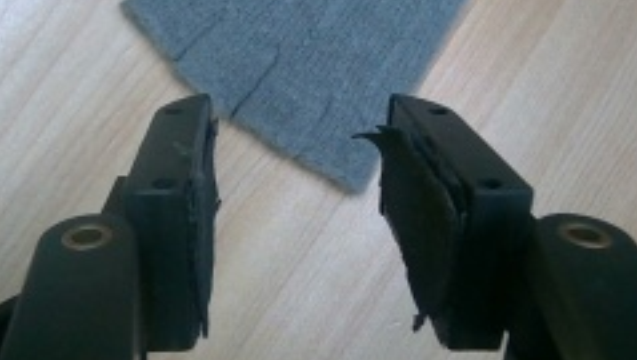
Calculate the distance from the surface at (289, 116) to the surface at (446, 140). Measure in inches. 3.7 inches
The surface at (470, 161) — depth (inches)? 3.4 inches
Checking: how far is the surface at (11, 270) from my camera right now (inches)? 6.3 inches
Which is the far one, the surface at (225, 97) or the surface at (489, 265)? The surface at (225, 97)
